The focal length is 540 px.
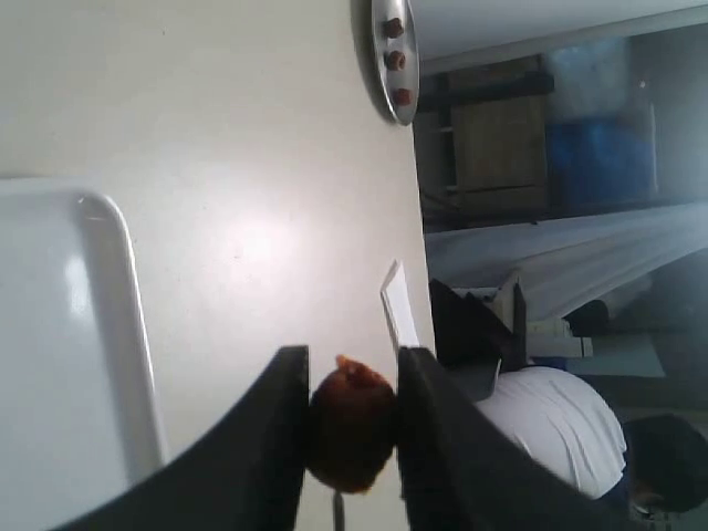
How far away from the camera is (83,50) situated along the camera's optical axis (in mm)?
267

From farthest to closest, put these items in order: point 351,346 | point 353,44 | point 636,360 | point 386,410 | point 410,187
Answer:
point 636,360 → point 410,187 → point 353,44 → point 351,346 → point 386,410

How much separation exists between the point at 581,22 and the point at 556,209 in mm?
846

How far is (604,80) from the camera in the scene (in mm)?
3030

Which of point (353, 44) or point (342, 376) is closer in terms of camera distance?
point (342, 376)

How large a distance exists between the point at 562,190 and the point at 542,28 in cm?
195.6

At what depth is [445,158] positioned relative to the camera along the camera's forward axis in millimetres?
3506

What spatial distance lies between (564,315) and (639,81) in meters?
1.711

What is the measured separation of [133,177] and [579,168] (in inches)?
124.33

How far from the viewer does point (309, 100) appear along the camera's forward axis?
0.489 metres

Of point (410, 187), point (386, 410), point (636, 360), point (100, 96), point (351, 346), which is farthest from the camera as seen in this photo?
point (636, 360)

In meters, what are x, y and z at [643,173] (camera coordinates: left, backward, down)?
(-1.550, -2.930, -0.359)

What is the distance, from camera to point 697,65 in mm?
2811

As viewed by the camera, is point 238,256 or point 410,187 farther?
point 410,187

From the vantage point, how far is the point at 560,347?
68.13 inches

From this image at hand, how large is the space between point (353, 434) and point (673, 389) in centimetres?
343.6

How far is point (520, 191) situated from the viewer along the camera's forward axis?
129.31 inches

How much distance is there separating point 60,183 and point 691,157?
3.207 metres

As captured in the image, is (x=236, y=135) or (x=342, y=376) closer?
(x=342, y=376)

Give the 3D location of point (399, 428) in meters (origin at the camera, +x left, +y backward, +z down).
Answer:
(-0.010, -0.111, 0.038)

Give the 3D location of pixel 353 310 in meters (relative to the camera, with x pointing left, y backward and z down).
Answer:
(-0.001, -0.552, 0.071)

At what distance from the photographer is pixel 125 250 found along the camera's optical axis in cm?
27.2

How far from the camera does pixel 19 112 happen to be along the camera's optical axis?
234 mm
